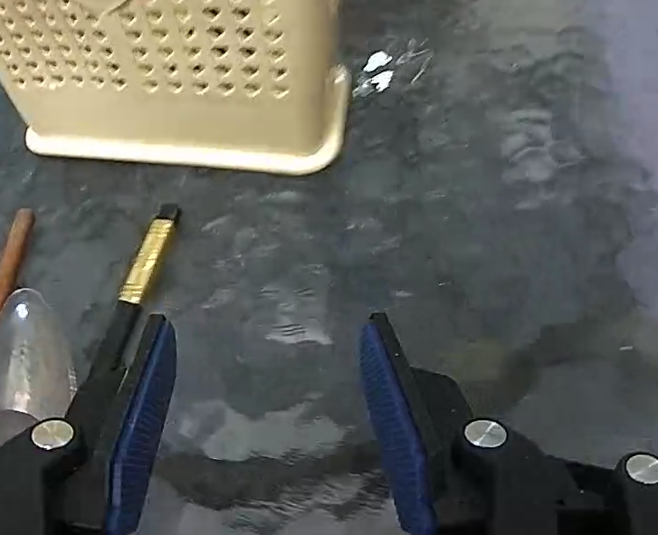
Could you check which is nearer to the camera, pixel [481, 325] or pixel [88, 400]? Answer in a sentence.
Between pixel [481, 325] and pixel [88, 400], the lens is nearest to pixel [88, 400].
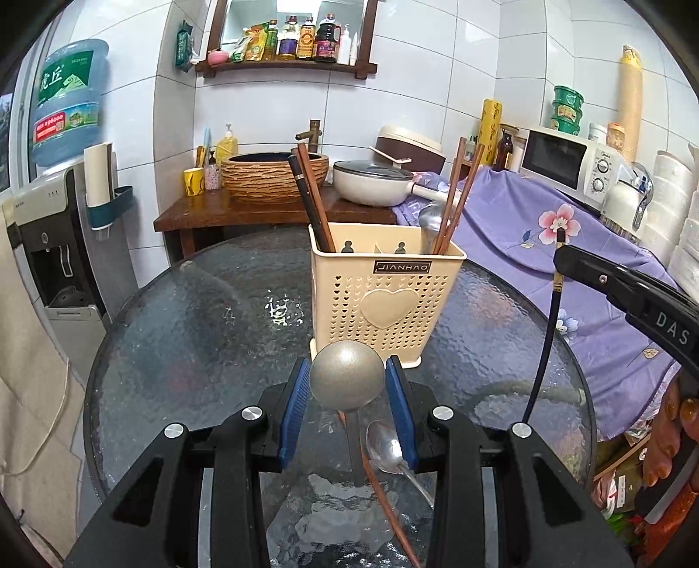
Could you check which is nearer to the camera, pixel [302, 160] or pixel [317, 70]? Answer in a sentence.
Between pixel [302, 160] and pixel [317, 70], the lens is nearest to pixel [302, 160].
